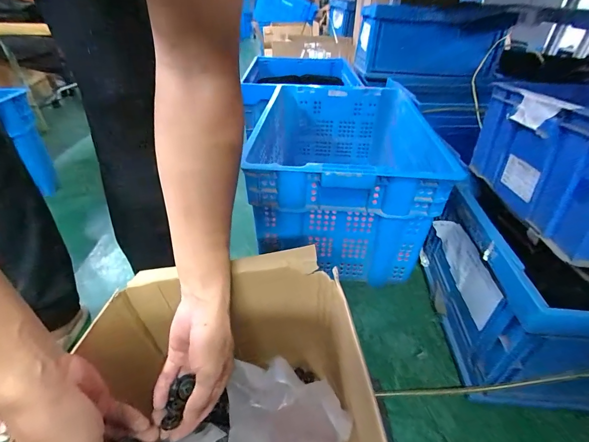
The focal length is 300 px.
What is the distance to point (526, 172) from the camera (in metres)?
0.500

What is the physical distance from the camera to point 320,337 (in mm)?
483

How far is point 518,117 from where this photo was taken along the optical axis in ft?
1.629

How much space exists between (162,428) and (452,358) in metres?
0.505

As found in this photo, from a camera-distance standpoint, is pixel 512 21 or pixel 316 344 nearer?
pixel 316 344

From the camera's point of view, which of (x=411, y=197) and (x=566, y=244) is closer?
(x=566, y=244)

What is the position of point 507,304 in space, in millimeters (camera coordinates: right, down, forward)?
(308, 120, 438)

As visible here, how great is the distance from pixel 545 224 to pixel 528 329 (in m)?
0.164

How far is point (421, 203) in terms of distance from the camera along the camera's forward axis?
0.572 m

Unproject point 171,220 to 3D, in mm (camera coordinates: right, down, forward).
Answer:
(-133, -1, 326)

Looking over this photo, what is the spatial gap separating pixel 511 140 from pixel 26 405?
69.5 cm

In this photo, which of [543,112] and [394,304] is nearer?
[543,112]

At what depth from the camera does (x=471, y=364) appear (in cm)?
51.9

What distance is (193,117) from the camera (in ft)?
0.942

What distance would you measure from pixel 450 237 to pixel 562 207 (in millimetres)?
233

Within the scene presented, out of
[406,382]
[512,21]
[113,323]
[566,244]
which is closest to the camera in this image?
[113,323]

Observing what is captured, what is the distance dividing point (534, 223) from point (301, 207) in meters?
0.388

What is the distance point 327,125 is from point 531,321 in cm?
85.3

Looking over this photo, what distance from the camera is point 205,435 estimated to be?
0.325 meters

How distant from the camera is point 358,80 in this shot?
1.262m

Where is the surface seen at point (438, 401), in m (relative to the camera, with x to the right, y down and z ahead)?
(0.239, 0.300, 0.504)

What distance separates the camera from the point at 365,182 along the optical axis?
54.7 cm

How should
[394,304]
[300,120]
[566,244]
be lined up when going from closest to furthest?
[566,244] < [394,304] < [300,120]
